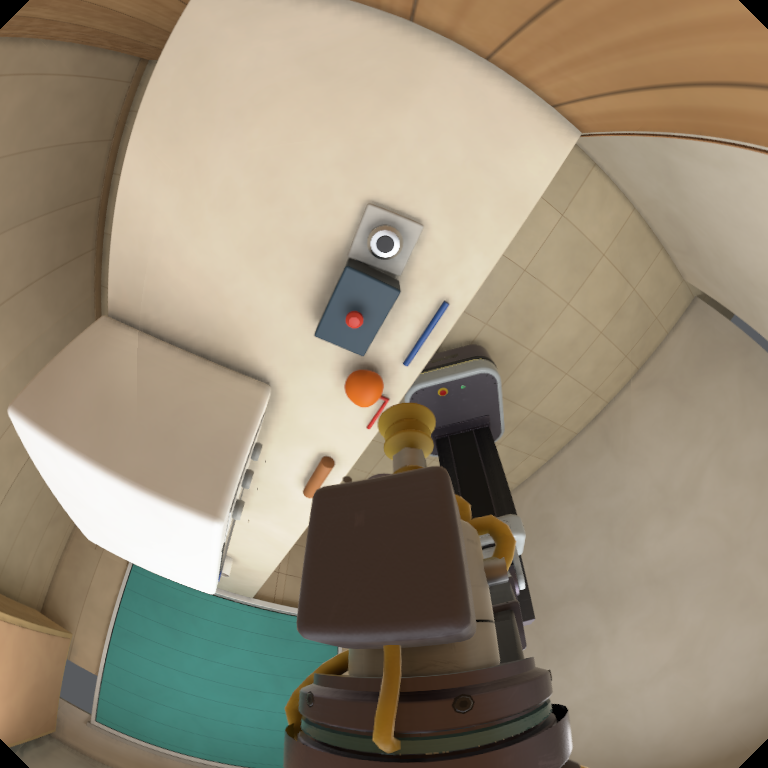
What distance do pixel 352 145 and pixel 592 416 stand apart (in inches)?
91.00

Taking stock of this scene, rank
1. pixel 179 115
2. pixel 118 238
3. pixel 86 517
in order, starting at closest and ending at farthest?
1. pixel 179 115
2. pixel 118 238
3. pixel 86 517

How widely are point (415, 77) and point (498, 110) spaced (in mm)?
127

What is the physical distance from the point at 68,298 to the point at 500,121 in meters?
1.967

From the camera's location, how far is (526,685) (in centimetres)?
3.6

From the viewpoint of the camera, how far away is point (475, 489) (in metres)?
1.324

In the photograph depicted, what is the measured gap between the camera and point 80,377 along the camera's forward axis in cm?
36.3

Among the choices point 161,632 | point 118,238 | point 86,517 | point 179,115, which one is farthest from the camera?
point 161,632

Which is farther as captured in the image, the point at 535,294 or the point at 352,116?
the point at 535,294

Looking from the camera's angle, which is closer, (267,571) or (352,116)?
(352,116)

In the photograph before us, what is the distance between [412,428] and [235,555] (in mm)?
1545

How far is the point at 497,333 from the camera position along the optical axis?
1553 mm

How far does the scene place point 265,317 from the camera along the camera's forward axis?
1.702 ft

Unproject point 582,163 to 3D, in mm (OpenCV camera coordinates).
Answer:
(905, -1005, 985)

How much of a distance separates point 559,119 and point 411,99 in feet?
0.752

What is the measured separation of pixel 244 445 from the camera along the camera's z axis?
1.549 feet

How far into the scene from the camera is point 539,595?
5.622 ft

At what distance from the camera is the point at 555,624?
57.58 inches

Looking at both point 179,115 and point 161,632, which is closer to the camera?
point 179,115

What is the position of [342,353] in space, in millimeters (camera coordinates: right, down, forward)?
(-75, -55, 568)

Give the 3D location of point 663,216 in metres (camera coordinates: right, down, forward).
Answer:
(1.283, -0.769, 0.889)

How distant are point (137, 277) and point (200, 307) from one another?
157 millimetres

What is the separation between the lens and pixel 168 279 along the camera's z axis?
1.508ft
